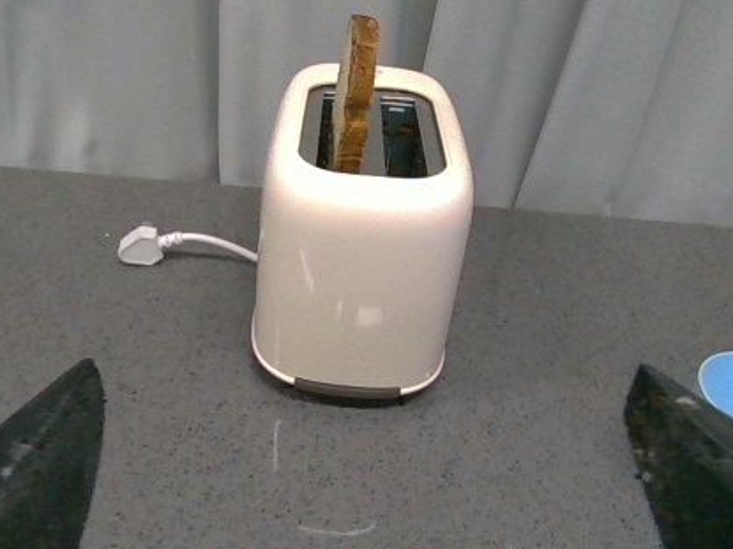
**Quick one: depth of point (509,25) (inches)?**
25.2 inches

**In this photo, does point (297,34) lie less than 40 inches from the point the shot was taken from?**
yes

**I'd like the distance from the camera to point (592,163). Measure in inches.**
28.1 inches

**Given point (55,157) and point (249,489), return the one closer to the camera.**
point (249,489)

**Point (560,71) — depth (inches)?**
26.5 inches

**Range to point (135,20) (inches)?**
24.9 inches

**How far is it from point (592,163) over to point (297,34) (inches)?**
12.3 inches

